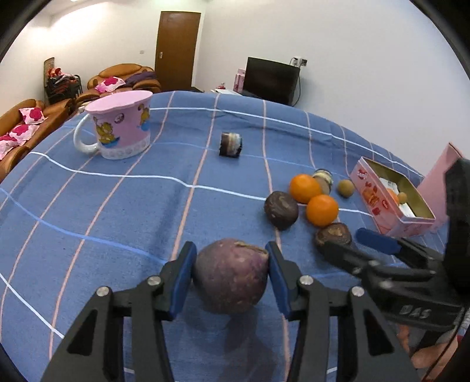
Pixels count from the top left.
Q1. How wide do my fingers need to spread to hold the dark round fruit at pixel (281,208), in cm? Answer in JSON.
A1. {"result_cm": 3.6}

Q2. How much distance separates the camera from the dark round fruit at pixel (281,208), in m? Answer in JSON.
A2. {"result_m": 0.166}

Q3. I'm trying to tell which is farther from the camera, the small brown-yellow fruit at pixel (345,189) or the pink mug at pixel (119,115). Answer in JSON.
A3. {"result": "small brown-yellow fruit"}

